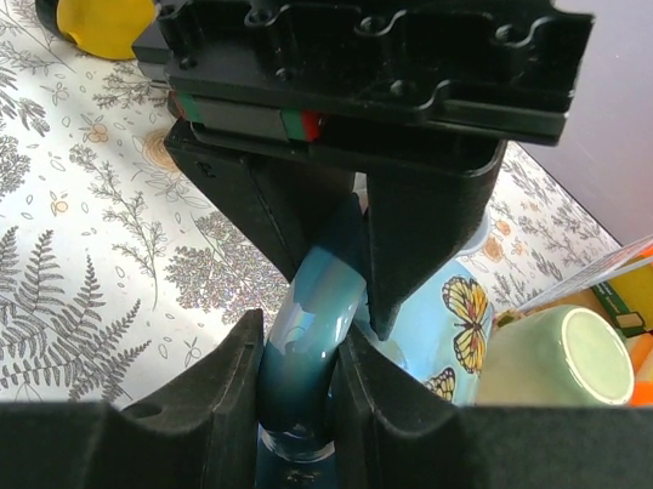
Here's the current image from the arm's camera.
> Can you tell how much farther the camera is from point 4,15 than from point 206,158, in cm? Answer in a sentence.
With point 206,158 set to zero depth, point 4,15 sits at 24.4 cm.
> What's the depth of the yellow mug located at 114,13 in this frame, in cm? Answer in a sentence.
The estimated depth of the yellow mug located at 114,13 from the camera is 33.3 cm.
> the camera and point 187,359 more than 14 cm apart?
Yes.
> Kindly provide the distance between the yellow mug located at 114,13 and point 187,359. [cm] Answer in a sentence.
The actual distance between the yellow mug located at 114,13 and point 187,359 is close to 24.8 cm.
